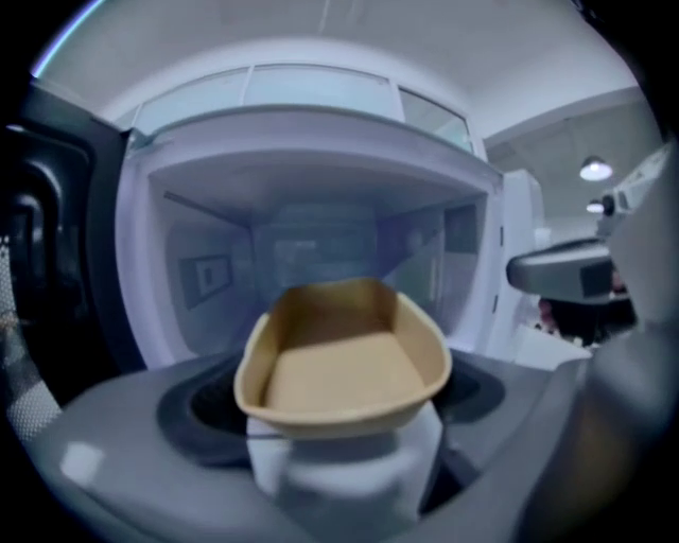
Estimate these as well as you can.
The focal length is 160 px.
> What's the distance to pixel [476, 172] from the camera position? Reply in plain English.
Somewhere near 10.8 centimeters.
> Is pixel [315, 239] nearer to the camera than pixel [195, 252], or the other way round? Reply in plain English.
Pixel [195, 252], I think.
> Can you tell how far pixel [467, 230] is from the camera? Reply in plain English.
Estimated at 15.2 centimeters.
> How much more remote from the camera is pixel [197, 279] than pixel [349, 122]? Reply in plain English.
Estimated 7.6 centimeters.
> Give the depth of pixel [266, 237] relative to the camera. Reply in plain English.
The depth is 31.8 centimeters.
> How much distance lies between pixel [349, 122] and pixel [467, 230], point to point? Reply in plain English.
That's roughly 16.4 centimeters.
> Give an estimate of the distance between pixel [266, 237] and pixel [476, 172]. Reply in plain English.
Roughly 35.4 centimeters.
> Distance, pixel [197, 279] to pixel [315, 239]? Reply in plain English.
About 23.6 centimeters apart.
